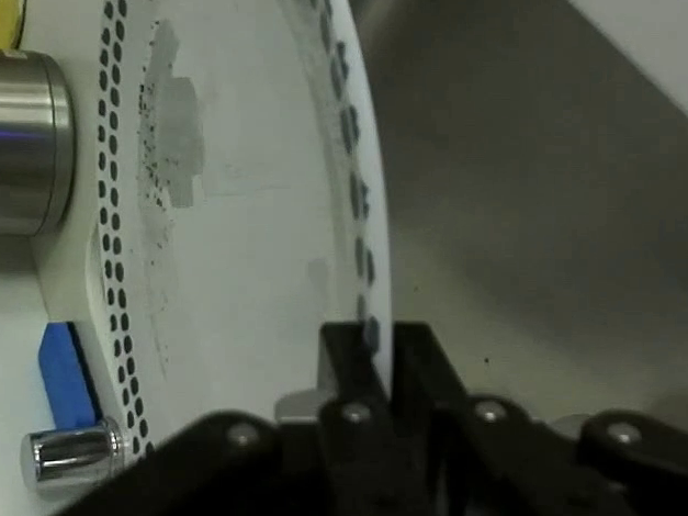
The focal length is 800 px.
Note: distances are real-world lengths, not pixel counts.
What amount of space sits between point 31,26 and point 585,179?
2.095 feet

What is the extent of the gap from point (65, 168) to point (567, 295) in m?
0.47

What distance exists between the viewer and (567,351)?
298 millimetres

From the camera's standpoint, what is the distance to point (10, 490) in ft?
1.91

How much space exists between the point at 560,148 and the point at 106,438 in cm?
42.1

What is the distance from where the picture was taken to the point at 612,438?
4.89 inches

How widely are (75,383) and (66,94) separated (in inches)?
9.32

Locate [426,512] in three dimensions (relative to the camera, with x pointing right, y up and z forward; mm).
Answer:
(10, -30, 97)

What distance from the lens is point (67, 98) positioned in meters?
0.64

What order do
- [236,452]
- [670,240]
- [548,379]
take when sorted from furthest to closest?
1. [548,379]
2. [670,240]
3. [236,452]

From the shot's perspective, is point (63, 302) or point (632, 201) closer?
point (632, 201)

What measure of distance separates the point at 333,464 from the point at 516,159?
0.22 meters

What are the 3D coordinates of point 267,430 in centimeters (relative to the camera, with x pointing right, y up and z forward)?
(-1.2, -2.6, 12.0)

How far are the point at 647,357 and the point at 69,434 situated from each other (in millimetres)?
437

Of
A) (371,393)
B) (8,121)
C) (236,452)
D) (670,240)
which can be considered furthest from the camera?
(8,121)

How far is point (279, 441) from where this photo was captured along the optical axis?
12.2 centimetres

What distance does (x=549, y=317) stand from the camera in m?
0.30

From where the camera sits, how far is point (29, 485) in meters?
0.55

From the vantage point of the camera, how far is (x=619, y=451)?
0.399ft

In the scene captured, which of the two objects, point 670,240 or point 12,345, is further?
point 12,345

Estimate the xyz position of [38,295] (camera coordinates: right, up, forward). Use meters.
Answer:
(-0.284, -0.035, 0.719)

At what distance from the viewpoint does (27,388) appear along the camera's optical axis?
0.65 meters
